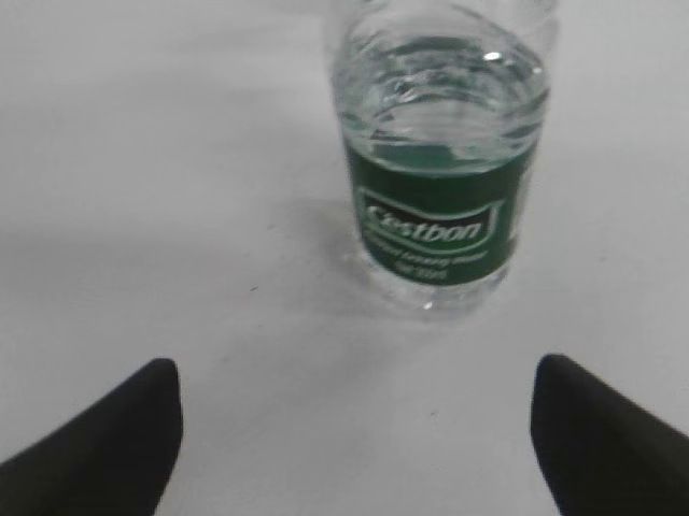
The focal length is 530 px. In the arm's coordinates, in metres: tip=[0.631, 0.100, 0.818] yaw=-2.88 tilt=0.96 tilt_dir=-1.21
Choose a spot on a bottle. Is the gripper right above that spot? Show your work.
Bottle: at (443, 161)
Going straight down, the gripper lands at: (384, 470)
Offset right in the image ≈ 0.027 m
Offset up in the image ≈ 0.078 m
Image right, in the arm's axes = (cos(yaw), sin(yaw)) = (cos(-2.88), sin(-2.88)) = (-0.966, -0.259)
Image up, in the arm's axes = (-sin(yaw), cos(yaw)) = (0.259, -0.966)
Move = offset right × image right + offset up × image up = 0.027 × (-0.966, -0.259) + 0.078 × (0.259, -0.966) = (-0.006, -0.082) m
Target = tip + move = (0.631, 0.100) + (-0.006, -0.082) = (0.625, 0.018) m
Distance to move = √((-0.006)² + (-0.082)²) = 0.082 m
Lined up (within 0.02 m)? 0.082 ≥ 0.02, so no
